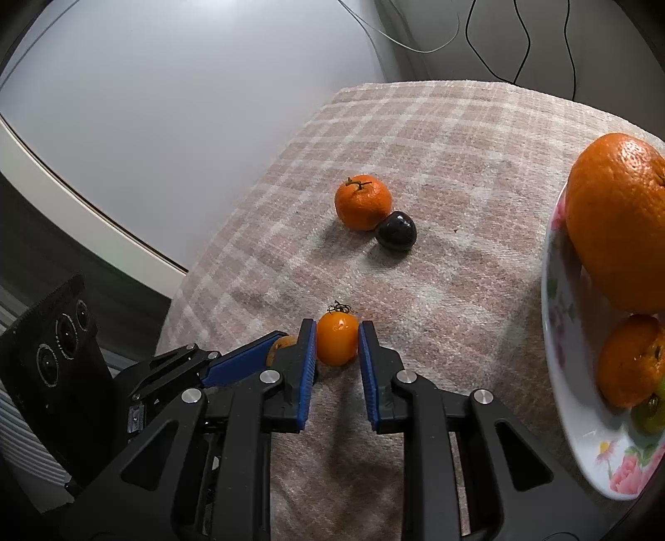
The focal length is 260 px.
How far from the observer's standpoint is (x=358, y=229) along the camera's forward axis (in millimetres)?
166

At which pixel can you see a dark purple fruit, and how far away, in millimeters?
(396, 230), 143 millimeters

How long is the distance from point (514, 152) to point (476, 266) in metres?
0.100

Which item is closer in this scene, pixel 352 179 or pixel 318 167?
pixel 352 179

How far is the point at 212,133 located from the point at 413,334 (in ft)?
0.984

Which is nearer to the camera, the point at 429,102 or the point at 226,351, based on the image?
the point at 226,351

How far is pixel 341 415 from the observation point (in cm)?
11.6

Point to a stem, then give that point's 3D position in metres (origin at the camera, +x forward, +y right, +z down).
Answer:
(359, 184), at (0.155, 0.016, -0.049)

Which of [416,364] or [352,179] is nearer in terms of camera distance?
[416,364]

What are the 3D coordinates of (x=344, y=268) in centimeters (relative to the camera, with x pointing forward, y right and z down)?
(16.4, 0.7, 0.3)

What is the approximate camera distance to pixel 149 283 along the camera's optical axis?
25.2cm

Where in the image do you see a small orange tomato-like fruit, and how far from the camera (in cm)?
(338,339), 12.3 cm

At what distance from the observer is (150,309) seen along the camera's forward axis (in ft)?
0.962

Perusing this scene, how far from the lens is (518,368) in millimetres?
86

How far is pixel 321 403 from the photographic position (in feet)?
0.406

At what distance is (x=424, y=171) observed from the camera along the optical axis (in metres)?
0.173

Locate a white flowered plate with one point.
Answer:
(582, 436)

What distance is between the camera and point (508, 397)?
3.22 inches

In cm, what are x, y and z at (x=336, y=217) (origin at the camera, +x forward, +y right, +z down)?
(19.0, 0.2, -3.4)

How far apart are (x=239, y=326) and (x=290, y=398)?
0.123 metres

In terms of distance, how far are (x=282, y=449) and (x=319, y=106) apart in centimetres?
41.8
